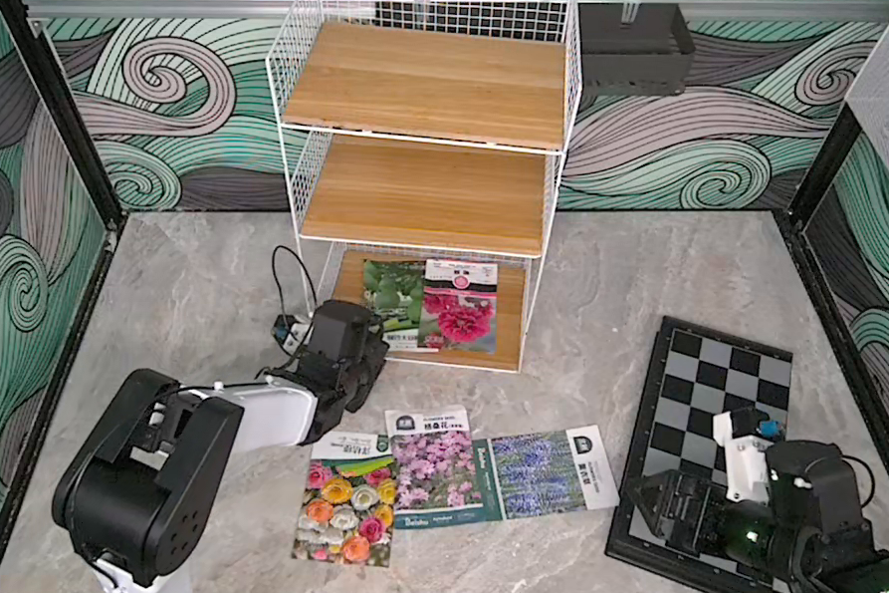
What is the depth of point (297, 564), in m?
0.862
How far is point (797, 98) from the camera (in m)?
1.113
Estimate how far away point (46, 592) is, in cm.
84.6
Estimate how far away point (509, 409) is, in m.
1.001
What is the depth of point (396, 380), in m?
1.028
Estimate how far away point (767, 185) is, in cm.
124.7
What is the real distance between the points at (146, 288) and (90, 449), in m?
0.657
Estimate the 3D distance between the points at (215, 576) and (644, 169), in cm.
89.7
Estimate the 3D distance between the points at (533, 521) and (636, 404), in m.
0.229
